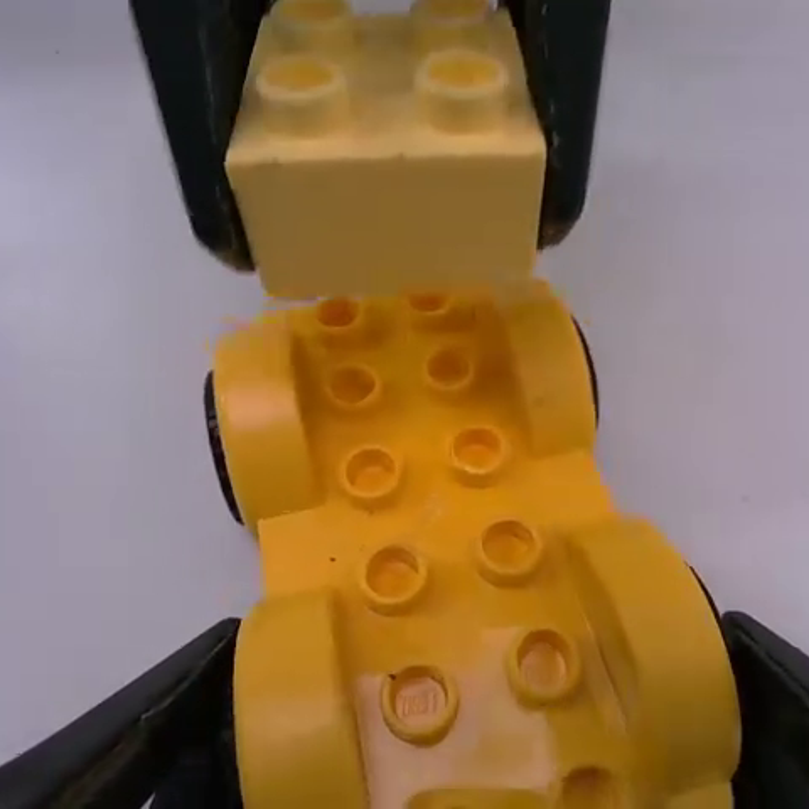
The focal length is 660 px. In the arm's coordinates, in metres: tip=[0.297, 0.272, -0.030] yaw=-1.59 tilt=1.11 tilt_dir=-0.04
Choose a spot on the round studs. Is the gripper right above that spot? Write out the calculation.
Round studs: pixel (396, 578)
Spot straight below the gripper: (485, 654)
Error right in the image ≈ -0.012 m
Error up in the image ≈ 0.005 m
Image right, in the arm's axes = (cos(yaw), sin(yaw)) = (cos(-1.59), sin(-1.59)) = (-0.019, -1.000)
Image up, in the arm's axes = (-sin(yaw), cos(yaw)) = (1.000, -0.019)
Move = error right × image right + error up × image up = -0.012 × (-0.019, -1.000) + 0.005 × (1.000, -0.019) = (0.005, 0.012) m
Target = tip + move = (0.297, 0.272) + (0.005, 0.012) = (0.302, 0.284) m
Distance to move = √(0.005² + 0.012²) = 0.013 m
Lined up (within 0.02 m)? 0.013 < 0.02, so yes
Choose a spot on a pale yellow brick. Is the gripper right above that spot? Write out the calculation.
Pale yellow brick: pixel (403, 221)
Spot straight below the gripper: (485, 654)
Error right in the image ≈ -0.012 m
Error up in the image ≈ 0.031 m
Image right, in the arm's axes = (cos(yaw), sin(yaw)) = (cos(-1.59), sin(-1.59)) = (-0.019, -1.000)
Image up, in the arm's axes = (-sin(yaw), cos(yaw)) = (1.000, -0.019)
Move = error right × image right + error up × image up = -0.012 × (-0.019, -1.000) + 0.031 × (1.000, -0.019) = (0.031, 0.011) m
Target = tip + move = (0.297, 0.272) + (0.031, 0.011) = (0.328, 0.283) m
Distance to move = √(0.031² + 0.011²) = 0.033 m
Lined up (within 0.02 m)? 0.033 ≥ 0.02, so no
